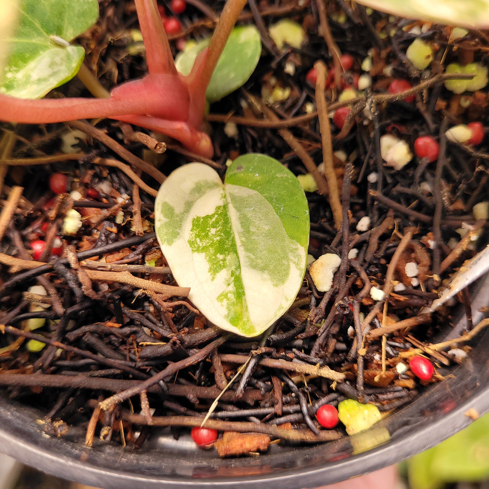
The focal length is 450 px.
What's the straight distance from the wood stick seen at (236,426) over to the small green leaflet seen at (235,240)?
0.027 m

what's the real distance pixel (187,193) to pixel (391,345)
0.039 m

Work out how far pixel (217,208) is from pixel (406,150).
0.033 m

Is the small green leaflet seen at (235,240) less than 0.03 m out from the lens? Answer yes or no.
no

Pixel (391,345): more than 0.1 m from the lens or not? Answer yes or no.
no

